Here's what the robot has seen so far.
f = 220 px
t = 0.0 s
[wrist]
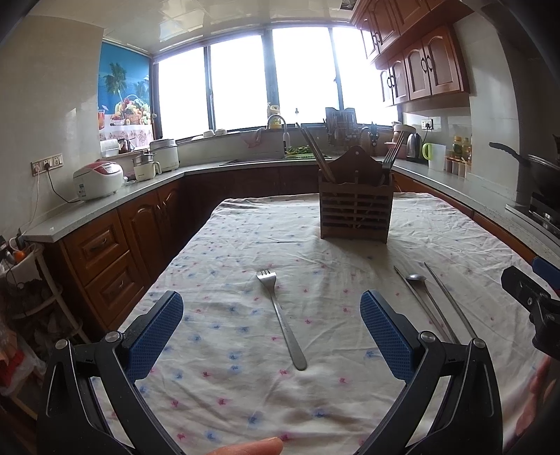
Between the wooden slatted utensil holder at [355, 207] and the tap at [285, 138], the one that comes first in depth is the wooden slatted utensil holder.
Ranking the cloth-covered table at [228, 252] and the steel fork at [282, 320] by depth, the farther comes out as the cloth-covered table.
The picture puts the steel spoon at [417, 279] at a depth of 25.8 centimetres.
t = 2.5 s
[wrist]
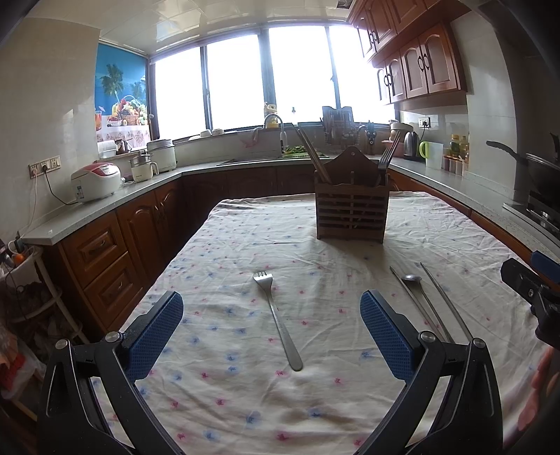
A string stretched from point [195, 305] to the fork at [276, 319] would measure 11.7 centimetres.
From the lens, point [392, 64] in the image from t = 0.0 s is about 115.6 centimetres away.
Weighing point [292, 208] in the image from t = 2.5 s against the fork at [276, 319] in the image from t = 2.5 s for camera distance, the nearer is the fork at [276, 319] in the image from t = 2.5 s.
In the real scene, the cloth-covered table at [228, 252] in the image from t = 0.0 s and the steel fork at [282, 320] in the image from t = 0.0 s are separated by 20.5 centimetres, point to point.
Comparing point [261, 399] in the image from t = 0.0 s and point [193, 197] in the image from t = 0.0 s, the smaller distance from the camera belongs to point [261, 399] in the image from t = 0.0 s.
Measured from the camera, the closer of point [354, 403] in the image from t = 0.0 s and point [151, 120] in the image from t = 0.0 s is point [354, 403] in the image from t = 0.0 s.
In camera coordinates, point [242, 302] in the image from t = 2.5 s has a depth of 28.5 centimetres.
